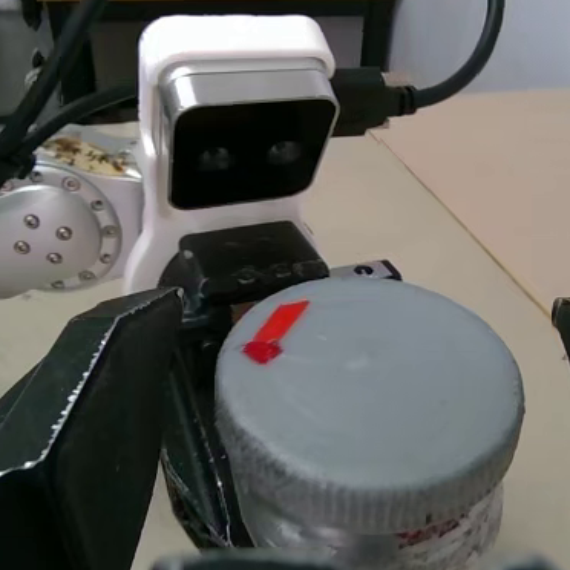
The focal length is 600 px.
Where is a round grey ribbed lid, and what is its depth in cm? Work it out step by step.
Pixel: (380, 428)
Edge pixels: (218, 406), (523, 406)
Span in pixels = 523 − 218 = 305 px
Actual span ≈ 4.7 cm
Distance = focal length × actual span / span in pixels = 600 × 4.7 / 305 = 9.2 cm
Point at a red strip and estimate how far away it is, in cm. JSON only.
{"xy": [264, 348], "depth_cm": 9.8}
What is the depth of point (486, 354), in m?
0.10
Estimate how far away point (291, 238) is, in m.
0.17
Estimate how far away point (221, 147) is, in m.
0.15
